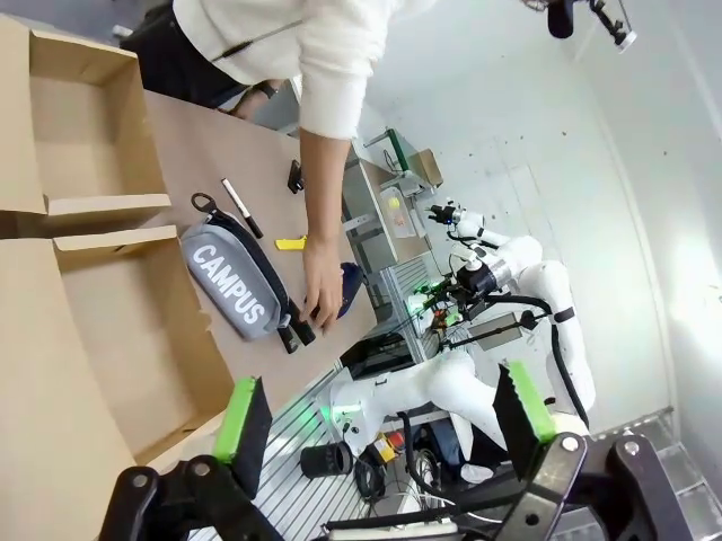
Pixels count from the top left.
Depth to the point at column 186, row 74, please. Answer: about 0.70 m
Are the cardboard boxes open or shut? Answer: The cardboard boxes are open.
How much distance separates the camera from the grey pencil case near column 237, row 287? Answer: about 0.63 m
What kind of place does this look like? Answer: It looks like a robotics lab or workshop with white walls and white robot arms.
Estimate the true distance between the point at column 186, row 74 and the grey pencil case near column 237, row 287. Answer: about 0.45 m
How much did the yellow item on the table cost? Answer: The photo doesn't show a price, so I can't tell what it cost.
